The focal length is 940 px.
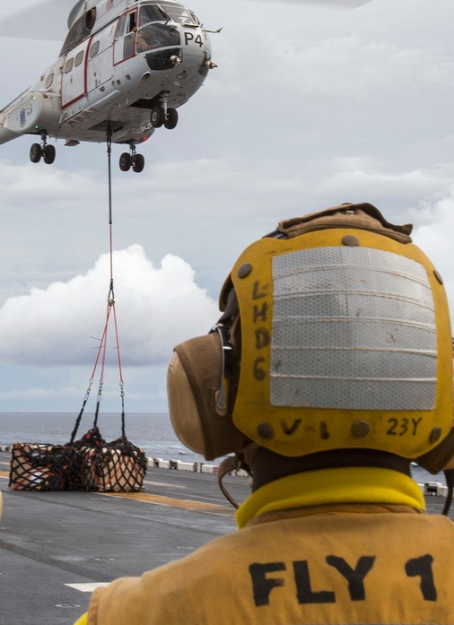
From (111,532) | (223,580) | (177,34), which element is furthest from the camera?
(177,34)

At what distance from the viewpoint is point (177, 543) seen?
12.8 meters

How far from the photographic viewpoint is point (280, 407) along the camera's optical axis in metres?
1.65

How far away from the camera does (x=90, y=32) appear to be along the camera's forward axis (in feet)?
68.8

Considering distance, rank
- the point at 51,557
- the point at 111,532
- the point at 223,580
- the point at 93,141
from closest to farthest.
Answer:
the point at 223,580 → the point at 51,557 → the point at 111,532 → the point at 93,141

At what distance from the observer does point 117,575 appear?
33.6 feet

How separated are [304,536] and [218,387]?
1.16ft

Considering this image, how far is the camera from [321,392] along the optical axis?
1.63 meters

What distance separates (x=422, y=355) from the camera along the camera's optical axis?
1682 mm

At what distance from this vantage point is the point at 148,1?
1880 cm

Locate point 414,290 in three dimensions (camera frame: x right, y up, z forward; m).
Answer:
(0.34, 0.04, 1.71)

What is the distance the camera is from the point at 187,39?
18536 mm

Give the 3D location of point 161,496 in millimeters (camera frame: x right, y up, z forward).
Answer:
(-1437, -4008, 20321)

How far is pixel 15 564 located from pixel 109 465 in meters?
10.1

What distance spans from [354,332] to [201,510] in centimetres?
1612

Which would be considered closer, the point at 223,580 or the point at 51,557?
the point at 223,580

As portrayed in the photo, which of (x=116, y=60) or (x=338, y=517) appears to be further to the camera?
(x=116, y=60)

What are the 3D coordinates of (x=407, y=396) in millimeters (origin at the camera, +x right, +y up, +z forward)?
(315, -148, 1651)

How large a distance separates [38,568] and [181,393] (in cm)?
932

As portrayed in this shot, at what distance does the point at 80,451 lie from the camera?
21025 mm

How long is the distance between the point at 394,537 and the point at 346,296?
0.42 m

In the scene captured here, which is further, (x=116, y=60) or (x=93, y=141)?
(x=93, y=141)

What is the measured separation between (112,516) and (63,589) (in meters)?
6.57
